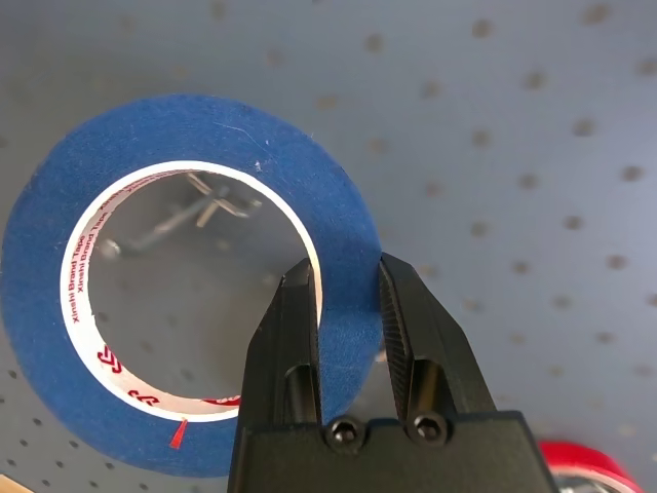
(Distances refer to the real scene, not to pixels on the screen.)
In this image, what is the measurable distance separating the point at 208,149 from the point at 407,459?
9.4cm

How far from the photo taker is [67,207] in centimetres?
11.8

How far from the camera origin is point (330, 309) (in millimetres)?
126

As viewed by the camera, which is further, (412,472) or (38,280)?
(38,280)

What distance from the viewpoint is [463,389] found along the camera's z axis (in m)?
0.076

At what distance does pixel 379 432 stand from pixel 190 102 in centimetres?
10.0

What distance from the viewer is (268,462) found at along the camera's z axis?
62mm

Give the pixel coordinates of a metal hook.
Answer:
[195, 210]

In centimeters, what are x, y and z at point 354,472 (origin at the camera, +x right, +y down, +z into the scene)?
(0.5, 3.5, 6.1)

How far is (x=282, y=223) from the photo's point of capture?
8.17 inches

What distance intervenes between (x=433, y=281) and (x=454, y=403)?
0.477 ft

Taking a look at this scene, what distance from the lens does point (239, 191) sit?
0.662ft

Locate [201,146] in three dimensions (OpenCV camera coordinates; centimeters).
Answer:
(-3.5, -2.9, 11.7)

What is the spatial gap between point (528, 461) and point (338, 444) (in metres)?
0.029

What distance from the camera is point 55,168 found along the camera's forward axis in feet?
0.381

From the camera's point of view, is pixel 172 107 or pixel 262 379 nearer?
pixel 262 379

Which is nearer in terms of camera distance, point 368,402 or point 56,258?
point 56,258

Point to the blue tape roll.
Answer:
(184, 278)

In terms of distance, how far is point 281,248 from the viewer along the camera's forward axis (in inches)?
8.41
